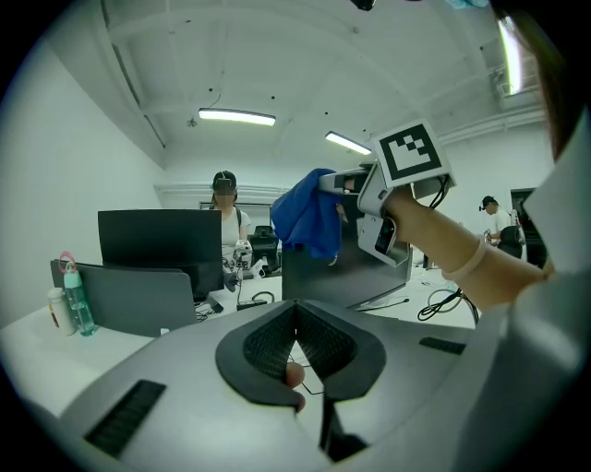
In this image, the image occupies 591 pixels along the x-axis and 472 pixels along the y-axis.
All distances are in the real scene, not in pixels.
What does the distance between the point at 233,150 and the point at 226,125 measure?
58.1 cm

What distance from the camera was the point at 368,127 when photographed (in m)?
2.431

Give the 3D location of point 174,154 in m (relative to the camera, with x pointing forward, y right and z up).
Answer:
(2.277, -2.660, 1.804)

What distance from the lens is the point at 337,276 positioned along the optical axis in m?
0.388

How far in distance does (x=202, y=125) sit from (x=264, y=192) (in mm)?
1948

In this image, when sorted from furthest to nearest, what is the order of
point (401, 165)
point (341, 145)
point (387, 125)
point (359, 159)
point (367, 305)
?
point (359, 159) > point (341, 145) > point (387, 125) > point (367, 305) > point (401, 165)

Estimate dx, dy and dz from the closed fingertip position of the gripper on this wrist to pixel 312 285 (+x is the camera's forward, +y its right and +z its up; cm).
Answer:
(25.0, 4.1, -8.2)

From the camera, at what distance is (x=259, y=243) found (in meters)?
2.434

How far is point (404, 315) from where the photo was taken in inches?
18.18

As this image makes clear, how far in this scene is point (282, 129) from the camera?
2506 mm

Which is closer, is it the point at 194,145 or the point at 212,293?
the point at 212,293

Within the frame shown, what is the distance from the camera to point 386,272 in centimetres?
48.1

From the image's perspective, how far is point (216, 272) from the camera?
56.2 cm

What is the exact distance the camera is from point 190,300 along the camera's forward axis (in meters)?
0.344

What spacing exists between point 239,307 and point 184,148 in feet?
12.037

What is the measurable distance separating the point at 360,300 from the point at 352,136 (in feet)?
11.998

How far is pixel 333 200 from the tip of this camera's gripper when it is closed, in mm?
179

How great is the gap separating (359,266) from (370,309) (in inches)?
12.11

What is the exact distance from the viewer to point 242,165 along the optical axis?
2822mm

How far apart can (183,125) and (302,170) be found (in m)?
2.868

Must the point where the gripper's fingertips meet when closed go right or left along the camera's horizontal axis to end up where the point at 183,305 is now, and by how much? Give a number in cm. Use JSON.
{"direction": "left", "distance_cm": 35.0}

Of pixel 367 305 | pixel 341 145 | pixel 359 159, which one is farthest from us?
pixel 359 159

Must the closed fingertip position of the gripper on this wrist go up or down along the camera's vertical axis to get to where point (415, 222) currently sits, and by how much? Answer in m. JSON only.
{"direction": "up", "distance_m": 0.068}

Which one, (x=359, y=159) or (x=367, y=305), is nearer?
(x=367, y=305)

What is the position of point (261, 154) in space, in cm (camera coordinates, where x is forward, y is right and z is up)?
(294.4, -76.1, 188.7)

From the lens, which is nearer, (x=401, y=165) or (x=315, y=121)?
(x=401, y=165)

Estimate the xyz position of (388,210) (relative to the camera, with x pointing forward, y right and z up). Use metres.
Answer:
(0.157, 0.119, 0.031)
